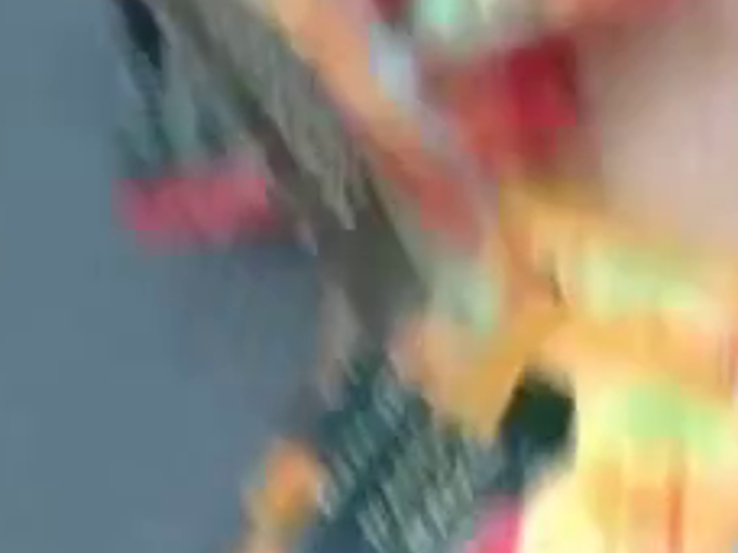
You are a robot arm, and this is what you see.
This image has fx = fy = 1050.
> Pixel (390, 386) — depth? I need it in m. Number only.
0.155
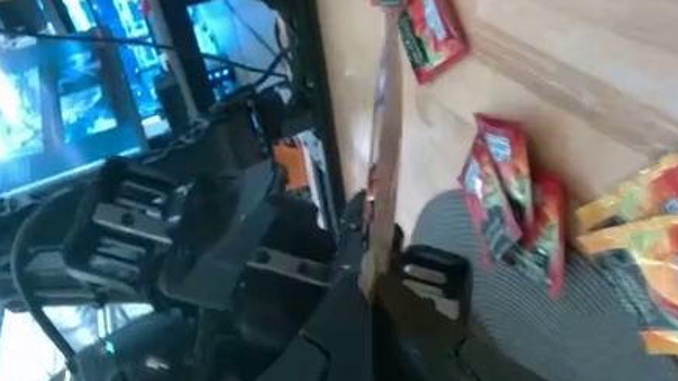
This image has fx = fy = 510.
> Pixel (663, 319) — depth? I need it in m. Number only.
0.237
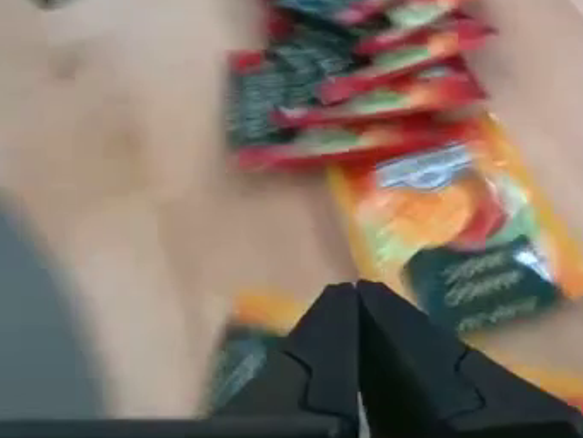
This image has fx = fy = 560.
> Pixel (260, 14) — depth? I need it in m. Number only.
0.237
